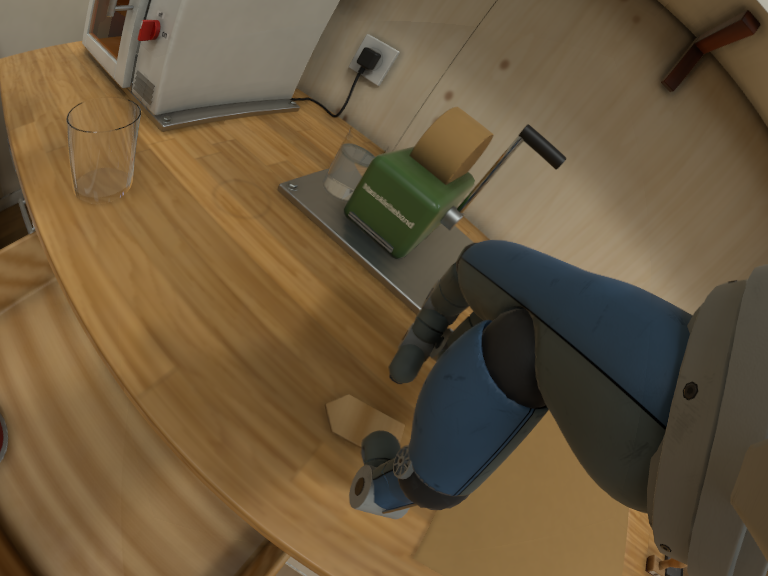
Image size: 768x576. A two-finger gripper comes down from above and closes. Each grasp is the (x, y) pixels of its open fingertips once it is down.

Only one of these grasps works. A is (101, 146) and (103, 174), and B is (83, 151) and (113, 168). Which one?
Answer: A

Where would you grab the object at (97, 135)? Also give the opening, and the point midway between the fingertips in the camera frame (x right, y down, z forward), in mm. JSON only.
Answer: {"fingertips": [[59, 156], [140, 152]], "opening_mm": 87, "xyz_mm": [-267, -126, 223]}

